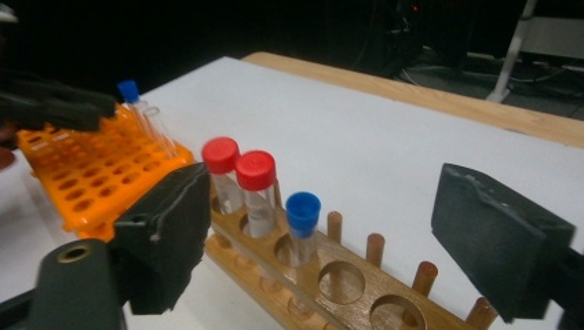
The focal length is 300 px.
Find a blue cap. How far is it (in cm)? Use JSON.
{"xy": [303, 202], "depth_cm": 14.1}
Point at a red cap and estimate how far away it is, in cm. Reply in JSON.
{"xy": [256, 164], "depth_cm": 15.1}
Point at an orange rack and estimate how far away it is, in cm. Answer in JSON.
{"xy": [98, 168], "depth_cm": 30.8}
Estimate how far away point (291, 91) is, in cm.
49.7
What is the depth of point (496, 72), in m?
1.791
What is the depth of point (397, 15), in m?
1.771
